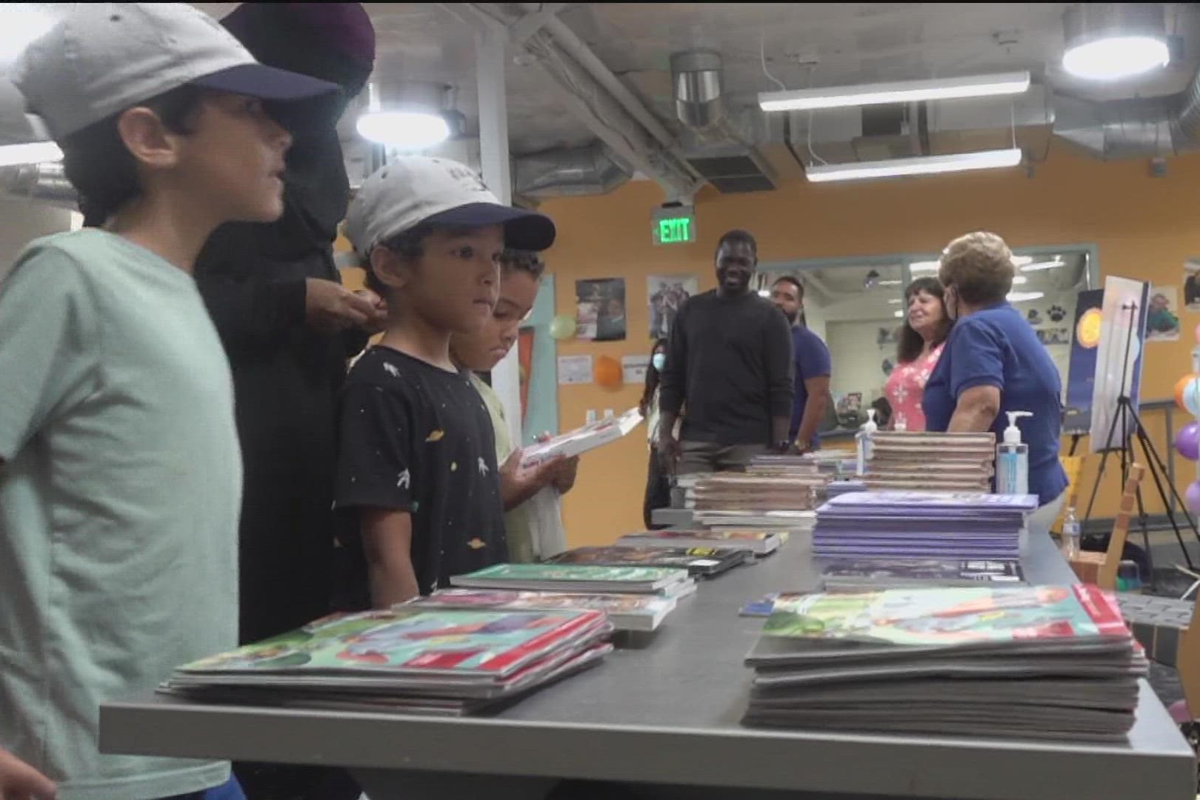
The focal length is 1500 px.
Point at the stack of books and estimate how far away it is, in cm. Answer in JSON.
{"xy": [404, 659], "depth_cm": 113.3}
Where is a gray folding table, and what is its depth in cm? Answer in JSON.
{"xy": [665, 724], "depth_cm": 109.0}
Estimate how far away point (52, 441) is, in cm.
125.6
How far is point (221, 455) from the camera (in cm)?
132.5
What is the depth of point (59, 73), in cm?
131.0
